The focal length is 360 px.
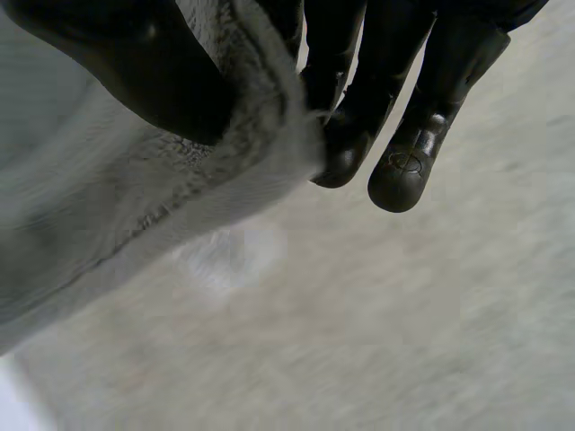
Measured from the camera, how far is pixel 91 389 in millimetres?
518

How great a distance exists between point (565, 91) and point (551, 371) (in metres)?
0.496

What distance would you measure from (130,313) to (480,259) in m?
0.576

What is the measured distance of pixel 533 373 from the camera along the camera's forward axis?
609mm

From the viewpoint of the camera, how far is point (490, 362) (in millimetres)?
600

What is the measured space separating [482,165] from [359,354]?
38.3 centimetres

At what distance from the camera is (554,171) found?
62.3cm

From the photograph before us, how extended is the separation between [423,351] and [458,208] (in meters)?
0.247

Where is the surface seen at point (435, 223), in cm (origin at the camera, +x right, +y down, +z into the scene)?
(25.4, 1.8, 59.5)

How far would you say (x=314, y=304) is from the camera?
56.6 centimetres

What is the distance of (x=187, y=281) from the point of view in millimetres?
542

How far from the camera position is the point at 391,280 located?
583 mm

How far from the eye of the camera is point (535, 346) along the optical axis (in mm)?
612

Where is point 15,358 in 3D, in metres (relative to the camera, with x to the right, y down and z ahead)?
(-0.388, 0.212, 0.507)

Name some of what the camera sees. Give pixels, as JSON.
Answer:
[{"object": "towel", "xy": [135, 206]}]
